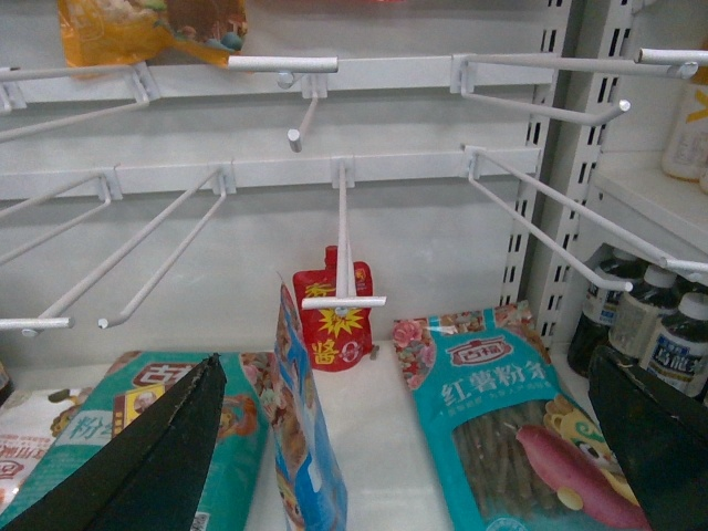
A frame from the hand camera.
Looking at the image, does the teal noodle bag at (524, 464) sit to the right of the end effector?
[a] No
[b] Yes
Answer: [b]
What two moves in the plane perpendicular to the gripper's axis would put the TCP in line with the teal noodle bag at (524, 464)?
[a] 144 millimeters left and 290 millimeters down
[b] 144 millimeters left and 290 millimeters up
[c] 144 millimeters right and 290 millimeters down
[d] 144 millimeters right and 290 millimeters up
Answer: [c]
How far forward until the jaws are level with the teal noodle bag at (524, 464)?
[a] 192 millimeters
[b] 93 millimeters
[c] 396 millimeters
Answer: [a]
